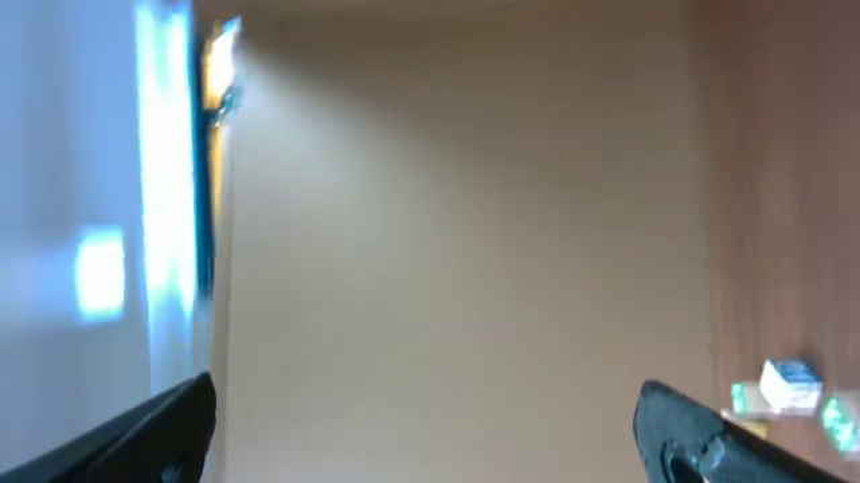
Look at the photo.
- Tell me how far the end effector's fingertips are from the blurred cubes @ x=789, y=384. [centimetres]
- 43.8 centimetres from the fingertips.
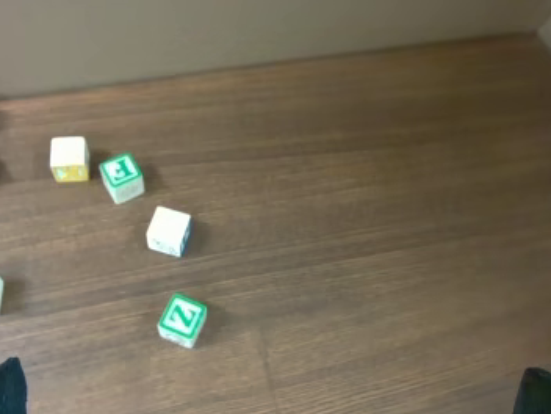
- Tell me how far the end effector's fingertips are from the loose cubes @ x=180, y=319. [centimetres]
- 32.3 centimetres from the fingertips.
